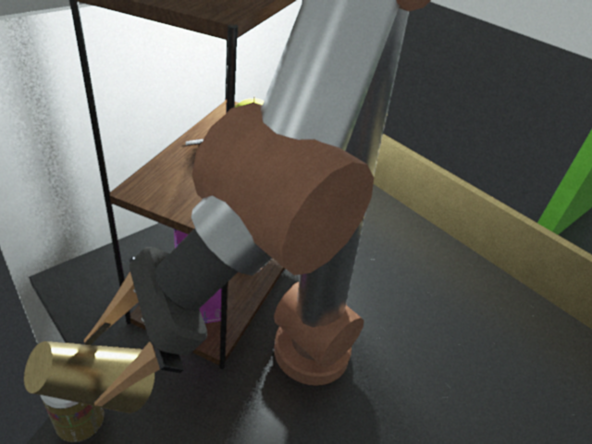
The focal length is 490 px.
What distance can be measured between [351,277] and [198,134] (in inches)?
14.58

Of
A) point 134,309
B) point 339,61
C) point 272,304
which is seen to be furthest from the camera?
point 272,304

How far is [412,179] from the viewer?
1.233 meters

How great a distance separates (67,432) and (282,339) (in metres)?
0.372

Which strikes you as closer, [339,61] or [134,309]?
[339,61]

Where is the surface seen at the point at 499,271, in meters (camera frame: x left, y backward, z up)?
(-0.456, -1.132, -0.111)

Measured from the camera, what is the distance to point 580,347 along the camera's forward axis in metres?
0.993

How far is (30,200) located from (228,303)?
21.24 inches

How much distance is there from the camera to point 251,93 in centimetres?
137.2

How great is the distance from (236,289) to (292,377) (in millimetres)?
216

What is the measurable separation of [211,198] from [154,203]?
0.328 meters

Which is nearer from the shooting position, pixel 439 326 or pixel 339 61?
pixel 339 61

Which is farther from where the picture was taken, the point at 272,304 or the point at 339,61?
the point at 272,304

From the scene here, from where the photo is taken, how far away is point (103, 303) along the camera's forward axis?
926 millimetres

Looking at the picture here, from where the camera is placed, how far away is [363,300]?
1.017m

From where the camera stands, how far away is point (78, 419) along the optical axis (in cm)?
68.5

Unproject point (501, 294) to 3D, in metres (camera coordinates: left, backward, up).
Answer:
(-0.438, -1.077, -0.155)

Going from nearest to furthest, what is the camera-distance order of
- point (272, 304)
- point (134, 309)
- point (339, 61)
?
point (339, 61) → point (134, 309) → point (272, 304)

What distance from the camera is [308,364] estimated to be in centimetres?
84.1

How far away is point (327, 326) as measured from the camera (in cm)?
78.1

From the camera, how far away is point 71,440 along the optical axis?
0.717 meters

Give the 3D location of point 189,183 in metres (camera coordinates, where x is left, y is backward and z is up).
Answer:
(0.165, -0.747, 0.059)

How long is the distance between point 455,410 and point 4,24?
3.450 feet
